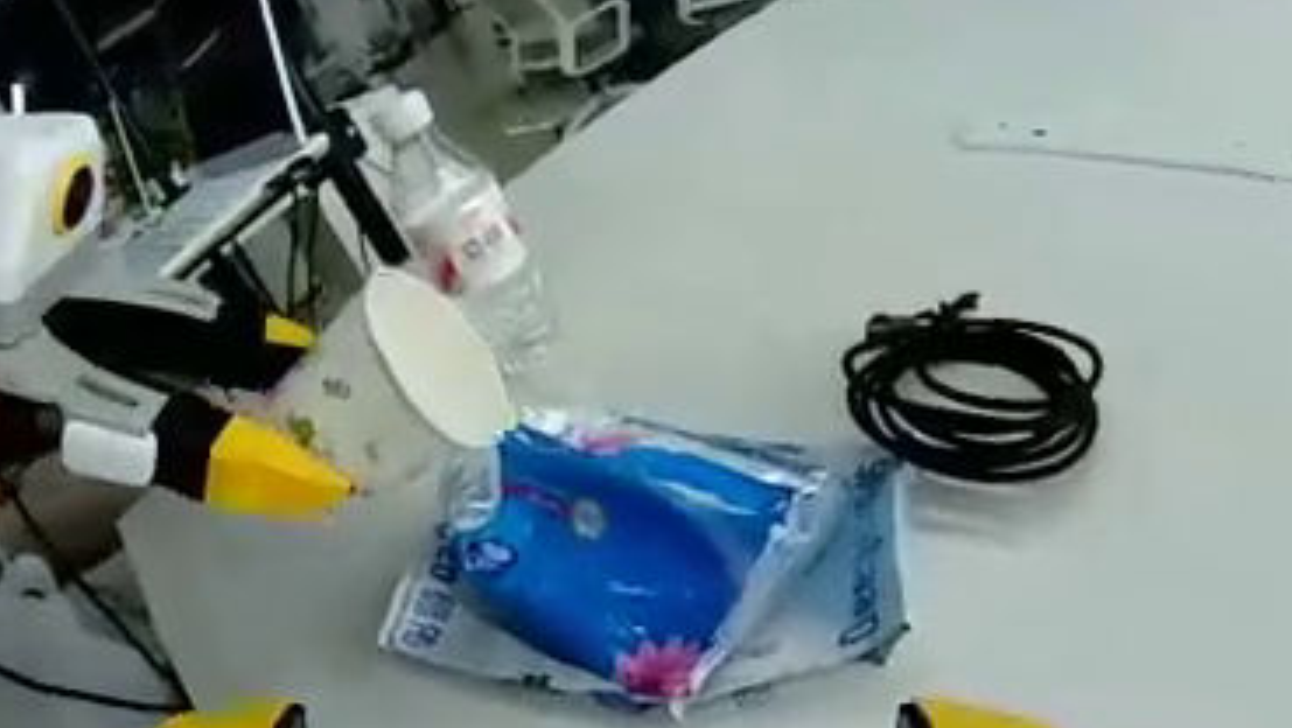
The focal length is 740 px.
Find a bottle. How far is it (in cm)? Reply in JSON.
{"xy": [449, 208], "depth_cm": 38.5}
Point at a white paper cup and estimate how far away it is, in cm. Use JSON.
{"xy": [400, 386], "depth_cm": 21.7}
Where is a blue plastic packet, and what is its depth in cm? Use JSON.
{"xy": [628, 544], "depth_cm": 27.0}
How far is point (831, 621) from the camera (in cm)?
22.0
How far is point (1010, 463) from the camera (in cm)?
22.6
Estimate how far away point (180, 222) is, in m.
0.635
